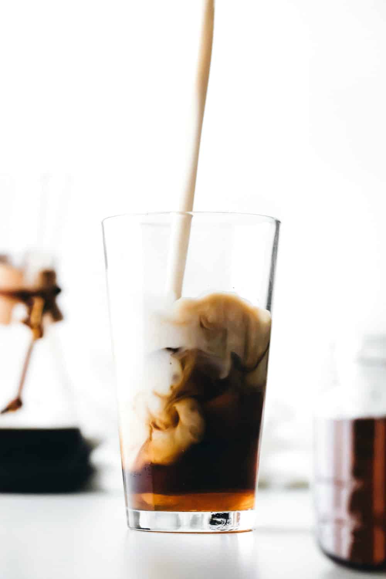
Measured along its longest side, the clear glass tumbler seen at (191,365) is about 15 cm.
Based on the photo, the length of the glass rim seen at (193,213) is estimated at 9 cm.
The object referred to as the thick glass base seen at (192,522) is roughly 6 cm long.
